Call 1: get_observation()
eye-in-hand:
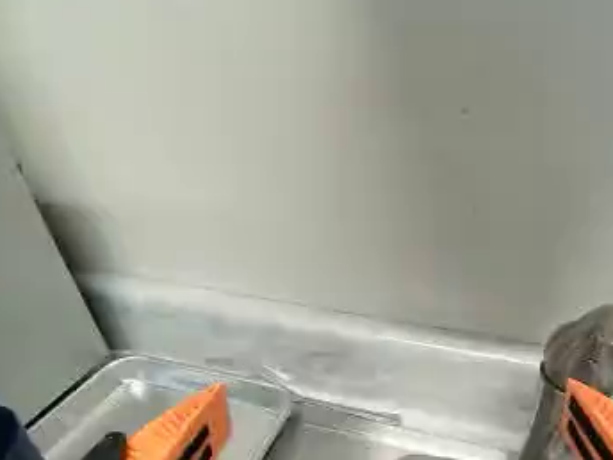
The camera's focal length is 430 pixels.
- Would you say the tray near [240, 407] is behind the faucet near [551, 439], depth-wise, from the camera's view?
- Yes.
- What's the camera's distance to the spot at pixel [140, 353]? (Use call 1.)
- Approximately 21.3 inches.
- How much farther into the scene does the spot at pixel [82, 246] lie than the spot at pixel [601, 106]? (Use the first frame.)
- Approximately 11.5 inches.
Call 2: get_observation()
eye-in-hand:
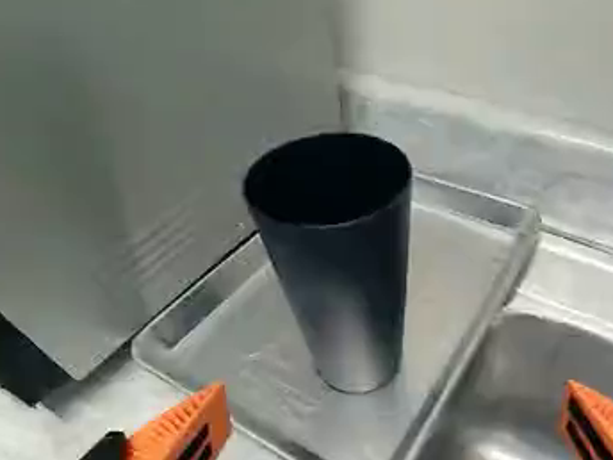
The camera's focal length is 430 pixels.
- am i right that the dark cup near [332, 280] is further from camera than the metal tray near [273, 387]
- No.
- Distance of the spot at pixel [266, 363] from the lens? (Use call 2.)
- Approximately 13.3 inches.
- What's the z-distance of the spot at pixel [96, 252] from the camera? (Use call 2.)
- Approximately 11.8 inches.
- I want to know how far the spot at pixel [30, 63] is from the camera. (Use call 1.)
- Approximately 18.3 inches.
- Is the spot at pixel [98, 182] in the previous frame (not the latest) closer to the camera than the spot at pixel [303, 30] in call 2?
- No.
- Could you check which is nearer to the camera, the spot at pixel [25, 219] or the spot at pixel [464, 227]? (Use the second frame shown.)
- The spot at pixel [25, 219].
